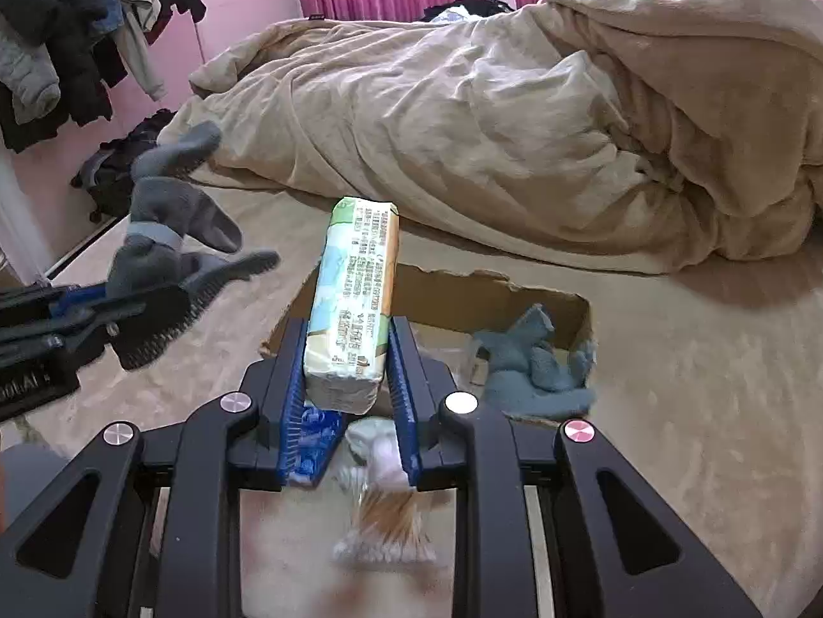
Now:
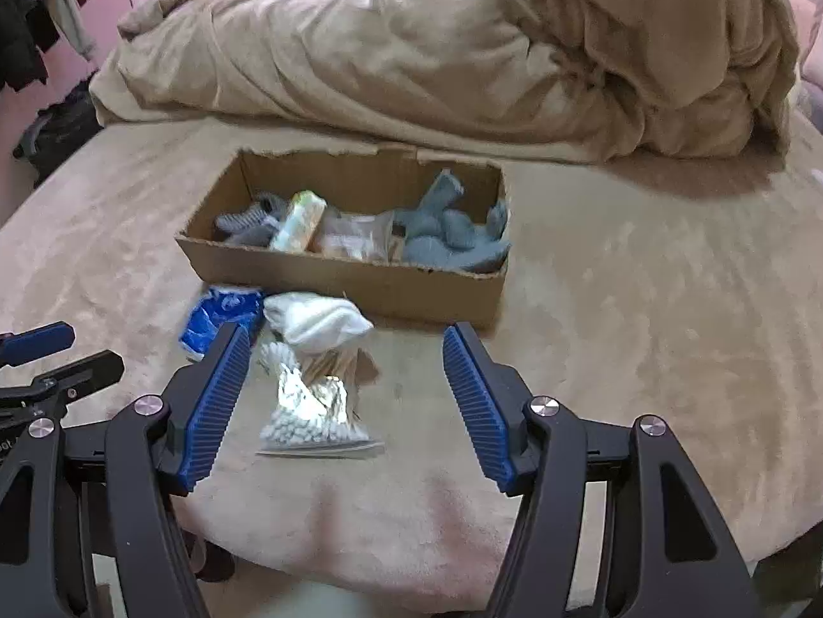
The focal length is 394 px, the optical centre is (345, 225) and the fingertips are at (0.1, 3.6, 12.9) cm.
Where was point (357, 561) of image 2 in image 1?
out of view
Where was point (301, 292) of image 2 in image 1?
[386, 420]
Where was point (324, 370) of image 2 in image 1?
[404, 504]
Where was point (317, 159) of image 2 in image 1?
[406, 273]
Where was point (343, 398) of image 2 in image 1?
[418, 526]
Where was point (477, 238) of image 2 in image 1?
[561, 379]
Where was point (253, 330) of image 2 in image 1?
[332, 446]
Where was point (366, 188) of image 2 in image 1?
[453, 302]
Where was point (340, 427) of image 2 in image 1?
[412, 551]
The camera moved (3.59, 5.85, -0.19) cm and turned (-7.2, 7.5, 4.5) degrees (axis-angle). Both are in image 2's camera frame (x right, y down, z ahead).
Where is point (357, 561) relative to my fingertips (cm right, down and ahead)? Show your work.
Same point in image 1: out of view, so can't triangulate
Depth by eye ≈ 18.1 cm
Right of the camera ≈ 0.8 cm
Down from the camera ≈ 21.2 cm
Offset = (right, down, depth) - fingertips = (0.8, 21.2, 18.1) - (0.1, 3.6, 12.9) = (0.7, 17.6, 5.2) cm
Is that point where the fingertips would close? no
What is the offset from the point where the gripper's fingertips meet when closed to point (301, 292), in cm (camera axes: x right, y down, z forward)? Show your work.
Same point in image 1: (386, 420)
Lens distortion: too large to triangulate
Depth by eye ≈ 30.1 cm
Right of the camera = (x - centre x) · depth / focal length = (301 - 345) · 30.1 / 394 = -3.4 cm
Down from the camera = (y - centre y) · depth / focal length = (292 - 225) · 30.1 / 394 = 5.1 cm
Offset = (right, down, depth) - fingertips = (-3.4, 5.1, 30.1) - (0.1, 3.6, 12.9) = (-3.5, 1.5, 17.2) cm
Is that point where the fingertips would close? no
